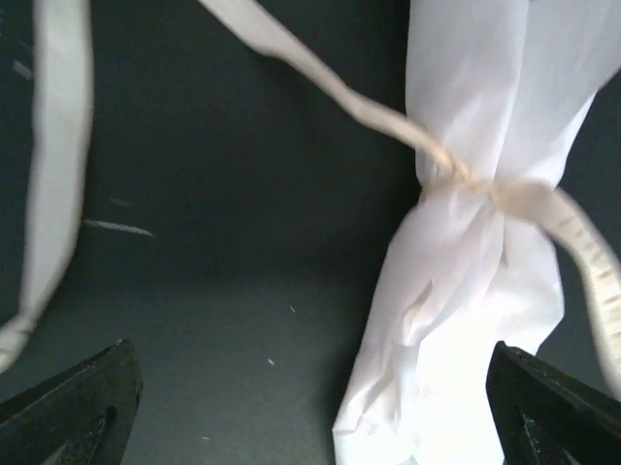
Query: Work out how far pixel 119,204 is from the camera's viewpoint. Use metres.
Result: Roughly 0.21 m.
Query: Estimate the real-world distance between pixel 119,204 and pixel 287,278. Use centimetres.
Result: Roughly 10 cm.
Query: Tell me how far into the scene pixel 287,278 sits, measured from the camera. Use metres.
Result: Roughly 0.22 m.
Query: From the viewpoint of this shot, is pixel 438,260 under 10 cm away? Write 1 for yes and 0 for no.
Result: 0
